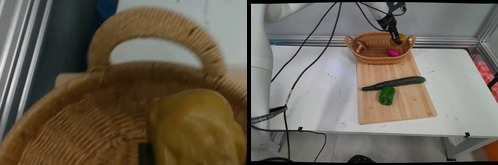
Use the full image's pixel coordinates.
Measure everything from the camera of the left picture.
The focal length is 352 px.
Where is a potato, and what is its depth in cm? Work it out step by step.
Position in the image: (197, 150)
Edges: (153, 152), (245, 152)
Size in the image = 245 - 153 = 92 px
Physical size: about 4.1 cm
Depth = focal length * physical size / size in the image = 352 * 4.1 / 92 = 15.7 cm
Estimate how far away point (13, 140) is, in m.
0.28
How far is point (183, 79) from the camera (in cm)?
27.6
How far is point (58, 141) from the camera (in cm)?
30.9
